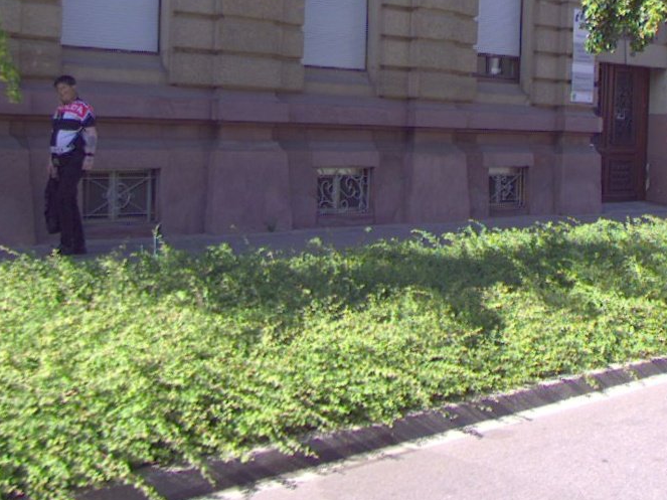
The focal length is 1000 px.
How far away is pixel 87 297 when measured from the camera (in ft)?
18.4

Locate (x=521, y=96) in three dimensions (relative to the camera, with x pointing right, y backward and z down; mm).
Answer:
(2998, -15784, -2368)

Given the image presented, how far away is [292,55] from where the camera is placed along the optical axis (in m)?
12.7

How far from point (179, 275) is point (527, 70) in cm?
1074

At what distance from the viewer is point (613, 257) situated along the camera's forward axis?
814 cm

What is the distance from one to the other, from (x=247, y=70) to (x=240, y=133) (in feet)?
2.40

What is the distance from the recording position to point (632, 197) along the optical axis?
18538 mm

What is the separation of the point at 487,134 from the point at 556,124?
1.51 metres

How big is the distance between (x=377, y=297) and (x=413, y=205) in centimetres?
736

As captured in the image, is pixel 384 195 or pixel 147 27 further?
pixel 384 195

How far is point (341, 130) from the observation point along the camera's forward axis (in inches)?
526

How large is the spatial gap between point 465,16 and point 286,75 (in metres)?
3.48

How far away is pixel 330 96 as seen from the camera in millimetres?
13112

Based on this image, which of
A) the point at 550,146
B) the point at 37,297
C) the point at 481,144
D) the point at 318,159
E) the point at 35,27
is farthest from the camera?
the point at 550,146

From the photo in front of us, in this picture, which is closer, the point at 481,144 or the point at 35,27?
the point at 35,27

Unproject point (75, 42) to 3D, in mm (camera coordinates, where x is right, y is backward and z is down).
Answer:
(-2905, -11071, -2242)

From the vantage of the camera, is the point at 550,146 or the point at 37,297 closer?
the point at 37,297

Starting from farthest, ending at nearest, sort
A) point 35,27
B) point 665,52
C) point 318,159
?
point 665,52
point 318,159
point 35,27

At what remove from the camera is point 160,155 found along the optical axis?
1147 centimetres

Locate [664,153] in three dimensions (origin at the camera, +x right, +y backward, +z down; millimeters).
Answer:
(6190, -18655, -1739)

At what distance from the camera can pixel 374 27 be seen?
13775mm

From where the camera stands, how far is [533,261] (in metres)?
8.41

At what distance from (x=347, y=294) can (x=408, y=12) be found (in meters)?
7.94
